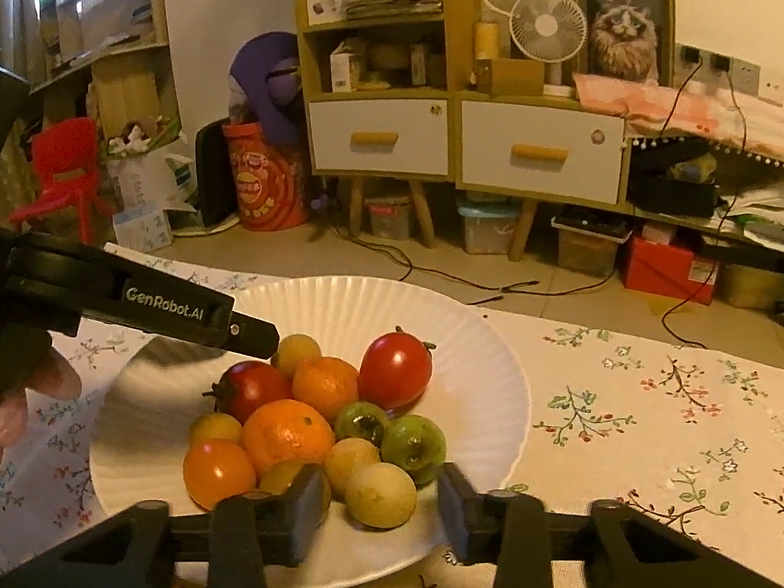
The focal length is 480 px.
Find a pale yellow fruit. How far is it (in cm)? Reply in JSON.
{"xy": [381, 493], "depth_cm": 16.5}
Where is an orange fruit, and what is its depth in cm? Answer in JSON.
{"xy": [288, 429], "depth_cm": 20.1}
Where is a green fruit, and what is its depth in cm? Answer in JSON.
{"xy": [413, 441], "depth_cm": 18.2}
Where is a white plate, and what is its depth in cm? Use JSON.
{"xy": [477, 394], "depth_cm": 22.7}
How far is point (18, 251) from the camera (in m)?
0.112
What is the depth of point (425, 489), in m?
0.189
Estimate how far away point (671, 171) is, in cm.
80.6
